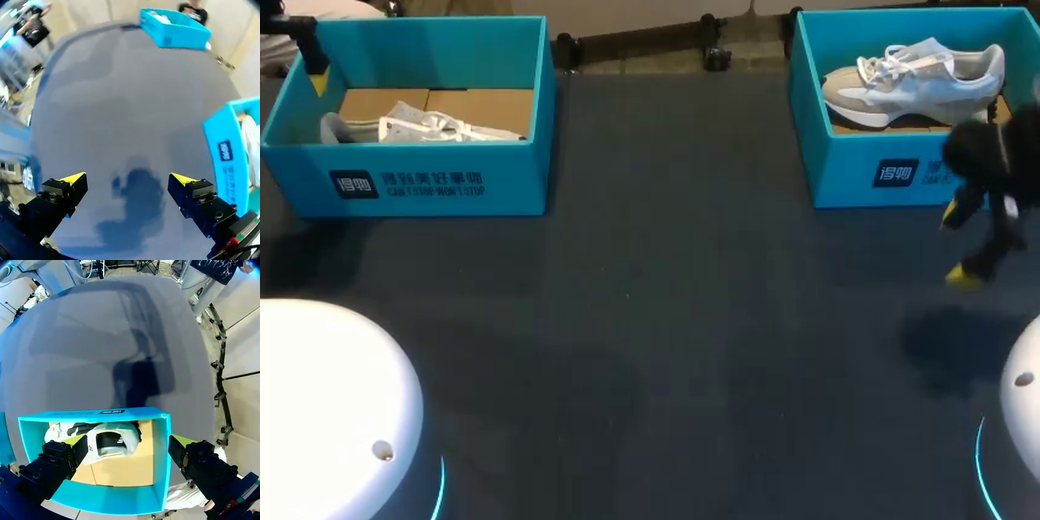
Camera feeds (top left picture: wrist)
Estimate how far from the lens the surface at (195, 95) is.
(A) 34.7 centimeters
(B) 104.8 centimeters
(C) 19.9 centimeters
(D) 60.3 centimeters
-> A
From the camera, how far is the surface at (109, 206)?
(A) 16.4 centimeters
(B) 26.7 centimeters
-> B
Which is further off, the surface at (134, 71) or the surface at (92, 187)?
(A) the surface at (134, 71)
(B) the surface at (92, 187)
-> A
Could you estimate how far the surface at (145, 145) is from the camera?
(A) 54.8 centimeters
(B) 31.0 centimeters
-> B
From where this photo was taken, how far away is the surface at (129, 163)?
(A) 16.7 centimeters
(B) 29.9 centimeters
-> B
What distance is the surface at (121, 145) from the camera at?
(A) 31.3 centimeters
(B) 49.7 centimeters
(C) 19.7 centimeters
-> A
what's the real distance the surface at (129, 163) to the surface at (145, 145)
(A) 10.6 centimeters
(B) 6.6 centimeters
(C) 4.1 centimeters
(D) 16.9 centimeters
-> B
